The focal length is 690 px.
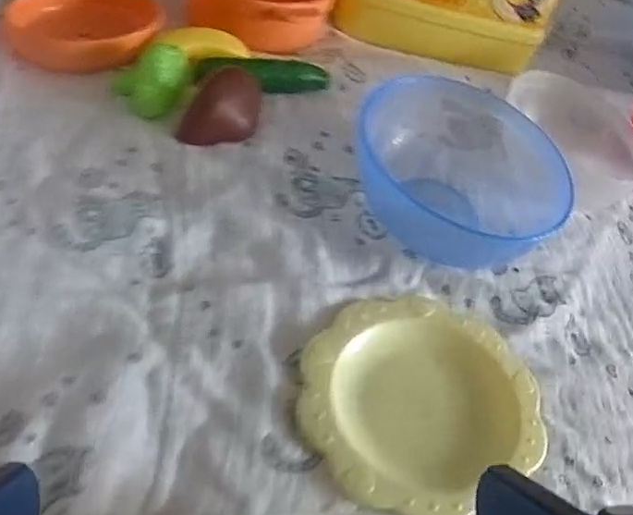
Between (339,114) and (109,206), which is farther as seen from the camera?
(339,114)

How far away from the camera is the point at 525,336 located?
0.957ft

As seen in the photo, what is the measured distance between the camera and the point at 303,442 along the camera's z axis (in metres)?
0.23

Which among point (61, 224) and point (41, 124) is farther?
point (41, 124)

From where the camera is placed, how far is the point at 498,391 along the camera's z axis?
0.26 meters

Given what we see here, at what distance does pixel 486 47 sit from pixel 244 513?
352mm

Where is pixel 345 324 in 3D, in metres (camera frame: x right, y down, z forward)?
(0.011, 0.026, 0.267)

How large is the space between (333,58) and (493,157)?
12.5 cm

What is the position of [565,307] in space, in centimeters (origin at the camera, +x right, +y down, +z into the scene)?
(11.8, 2.2, 31.1)

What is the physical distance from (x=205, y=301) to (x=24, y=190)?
0.336 ft

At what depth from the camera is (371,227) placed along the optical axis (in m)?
0.32

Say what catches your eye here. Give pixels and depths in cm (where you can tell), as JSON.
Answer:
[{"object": "orange toy pan", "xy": [82, 30]}, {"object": "blue bowl", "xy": [466, 168], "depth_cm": 36.2}, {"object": "pale yellow scalloped plate", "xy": [424, 399], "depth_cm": 25.6}]

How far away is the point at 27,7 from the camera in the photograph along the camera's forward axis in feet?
1.21

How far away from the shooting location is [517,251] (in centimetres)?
28.5

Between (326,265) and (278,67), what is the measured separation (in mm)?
135

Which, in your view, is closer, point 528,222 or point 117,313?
point 117,313

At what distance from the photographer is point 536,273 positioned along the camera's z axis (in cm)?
32.3

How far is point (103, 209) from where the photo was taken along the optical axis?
290mm
